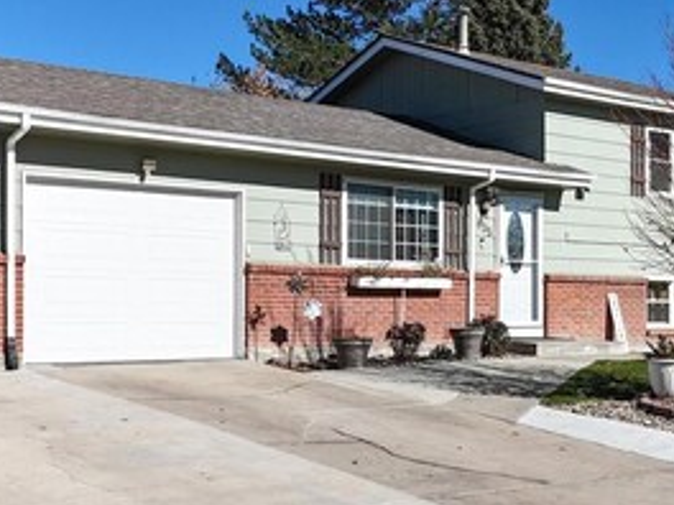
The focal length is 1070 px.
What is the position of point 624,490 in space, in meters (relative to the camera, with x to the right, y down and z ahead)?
(2.06, 1.71, 7.39)

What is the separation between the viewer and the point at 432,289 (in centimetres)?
1628

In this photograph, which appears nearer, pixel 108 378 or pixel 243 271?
pixel 108 378

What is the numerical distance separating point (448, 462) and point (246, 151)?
7.46 m

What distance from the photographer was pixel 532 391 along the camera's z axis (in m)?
12.0

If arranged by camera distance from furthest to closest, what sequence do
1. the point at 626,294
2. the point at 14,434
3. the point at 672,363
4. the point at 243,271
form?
the point at 626,294
the point at 243,271
the point at 672,363
the point at 14,434

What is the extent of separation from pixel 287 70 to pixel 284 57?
519 millimetres

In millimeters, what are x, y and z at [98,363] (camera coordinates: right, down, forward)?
(-2944, 1401, 13640)

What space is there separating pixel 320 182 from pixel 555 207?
4.65 m

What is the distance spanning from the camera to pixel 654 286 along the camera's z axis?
761 inches

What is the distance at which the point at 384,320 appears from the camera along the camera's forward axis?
1583cm

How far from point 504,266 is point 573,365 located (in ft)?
11.0

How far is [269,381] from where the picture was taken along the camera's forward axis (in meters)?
12.5

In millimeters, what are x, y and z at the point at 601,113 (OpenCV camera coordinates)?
(4732, -2486, 19049)

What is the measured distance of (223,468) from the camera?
7.84 metres

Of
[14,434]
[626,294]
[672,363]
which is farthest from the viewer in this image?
[626,294]

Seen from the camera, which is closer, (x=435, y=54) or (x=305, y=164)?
(x=305, y=164)

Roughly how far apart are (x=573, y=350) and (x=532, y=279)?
165 centimetres

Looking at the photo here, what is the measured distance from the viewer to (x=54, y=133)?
44.2 feet

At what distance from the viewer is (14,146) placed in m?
13.2

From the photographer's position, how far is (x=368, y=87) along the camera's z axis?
75.5ft

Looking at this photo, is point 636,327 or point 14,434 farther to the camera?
point 636,327

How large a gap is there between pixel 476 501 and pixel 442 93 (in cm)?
1489
